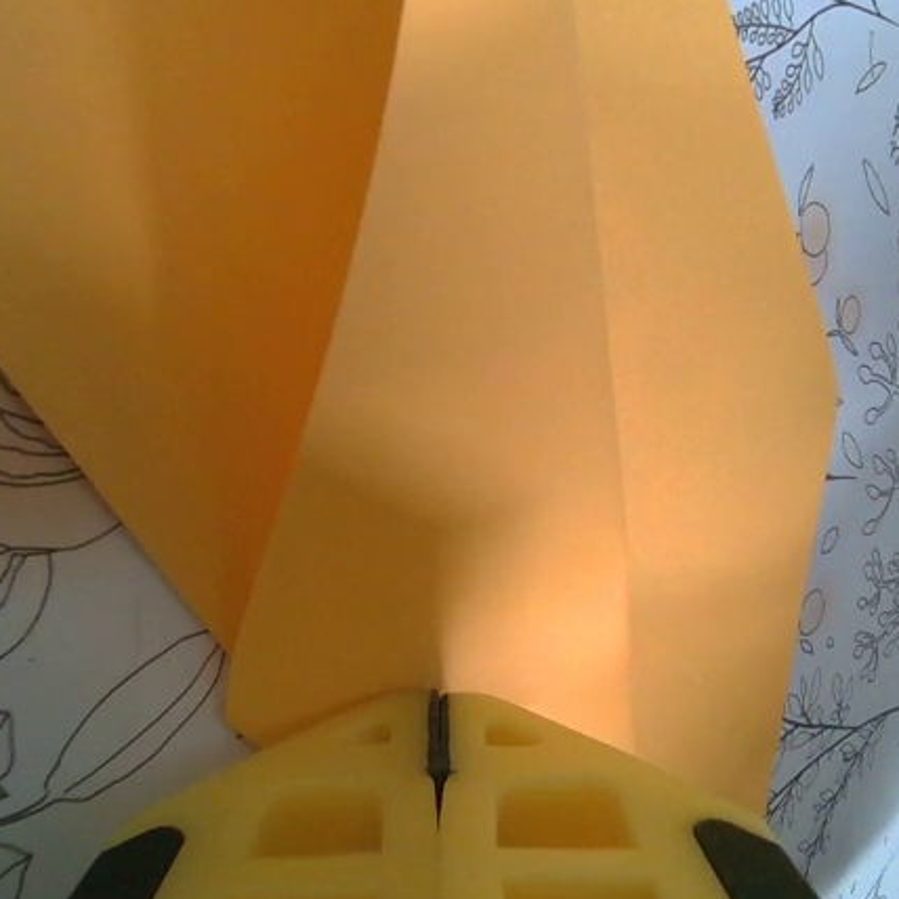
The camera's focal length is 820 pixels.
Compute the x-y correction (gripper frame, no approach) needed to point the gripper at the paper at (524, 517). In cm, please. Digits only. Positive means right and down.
1.0, -2.1

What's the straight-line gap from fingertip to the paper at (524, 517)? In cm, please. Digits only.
2.7

